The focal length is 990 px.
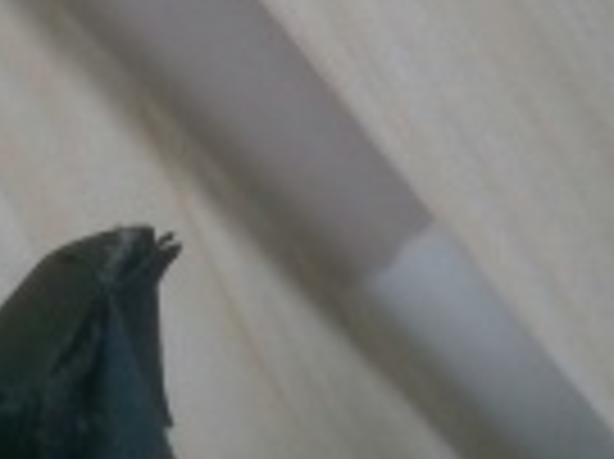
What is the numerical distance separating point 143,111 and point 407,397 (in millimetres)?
57

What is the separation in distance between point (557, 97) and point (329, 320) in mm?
52

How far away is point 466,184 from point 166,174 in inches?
1.74

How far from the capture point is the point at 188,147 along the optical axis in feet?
0.480

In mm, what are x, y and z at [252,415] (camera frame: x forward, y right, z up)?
(133, -7, -25)

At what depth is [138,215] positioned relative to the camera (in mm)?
142

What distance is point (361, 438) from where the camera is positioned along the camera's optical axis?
0.437 feet

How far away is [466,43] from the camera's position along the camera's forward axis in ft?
0.511

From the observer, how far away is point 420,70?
0.154m

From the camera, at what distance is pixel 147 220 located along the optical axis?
0.466ft

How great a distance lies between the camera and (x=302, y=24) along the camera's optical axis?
155mm

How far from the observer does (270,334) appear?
137mm

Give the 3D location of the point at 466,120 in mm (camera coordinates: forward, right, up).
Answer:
(151, 25, 17)

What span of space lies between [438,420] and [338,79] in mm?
54

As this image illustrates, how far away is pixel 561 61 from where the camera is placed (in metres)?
0.156

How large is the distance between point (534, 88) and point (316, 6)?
0.037 meters

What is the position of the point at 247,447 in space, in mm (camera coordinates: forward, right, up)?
(132, -8, -29)

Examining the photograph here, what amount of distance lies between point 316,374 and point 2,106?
6.0 cm
